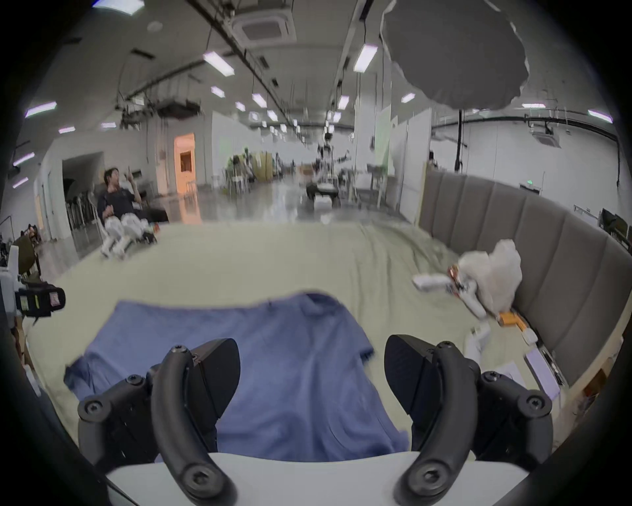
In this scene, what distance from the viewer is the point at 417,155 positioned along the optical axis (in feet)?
7.496

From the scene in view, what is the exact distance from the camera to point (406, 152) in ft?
8.891

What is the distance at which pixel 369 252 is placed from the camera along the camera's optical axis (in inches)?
26.86

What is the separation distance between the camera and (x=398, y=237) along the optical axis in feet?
2.717

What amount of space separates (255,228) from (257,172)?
6.449 metres

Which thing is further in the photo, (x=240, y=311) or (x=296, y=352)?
(x=240, y=311)

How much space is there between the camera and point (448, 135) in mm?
5660

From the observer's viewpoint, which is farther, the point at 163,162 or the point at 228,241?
the point at 163,162

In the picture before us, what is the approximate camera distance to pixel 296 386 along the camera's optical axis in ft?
0.808

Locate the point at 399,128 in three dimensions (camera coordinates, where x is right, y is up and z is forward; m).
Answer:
(1.617, 2.430, 2.887)

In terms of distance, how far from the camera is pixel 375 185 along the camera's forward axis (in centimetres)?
435.9

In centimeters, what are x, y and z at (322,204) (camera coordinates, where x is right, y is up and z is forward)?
(10.5, 90.7, 335.2)

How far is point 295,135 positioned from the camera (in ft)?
20.233

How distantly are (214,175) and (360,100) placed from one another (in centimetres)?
544.7

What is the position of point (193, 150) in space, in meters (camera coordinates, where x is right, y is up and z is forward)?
(-4.463, 3.755, 5.159)

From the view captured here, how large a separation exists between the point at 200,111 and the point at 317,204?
240.68 inches

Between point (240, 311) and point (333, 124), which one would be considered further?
point (333, 124)

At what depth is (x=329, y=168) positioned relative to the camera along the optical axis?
3798mm

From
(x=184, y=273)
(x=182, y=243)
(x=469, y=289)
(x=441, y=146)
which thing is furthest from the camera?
(x=441, y=146)

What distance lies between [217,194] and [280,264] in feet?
18.344

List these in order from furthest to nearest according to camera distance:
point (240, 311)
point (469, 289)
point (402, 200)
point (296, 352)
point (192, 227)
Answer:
point (402, 200)
point (192, 227)
point (469, 289)
point (240, 311)
point (296, 352)

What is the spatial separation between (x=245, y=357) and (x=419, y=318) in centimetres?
38.6

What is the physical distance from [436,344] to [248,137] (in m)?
7.658
